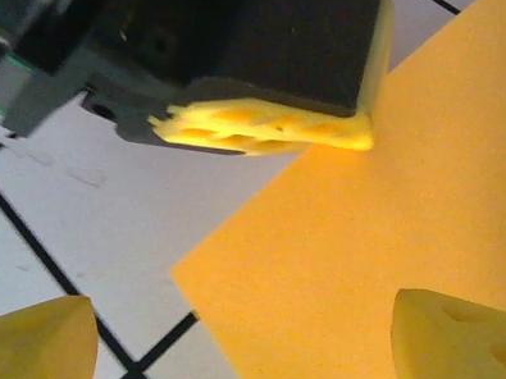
Q: The paper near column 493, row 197, relative to the gripper: left side or right side?
A: Right.
Q: Give the depth of the paper relative to the camera.
A: Approximately 18.2cm.
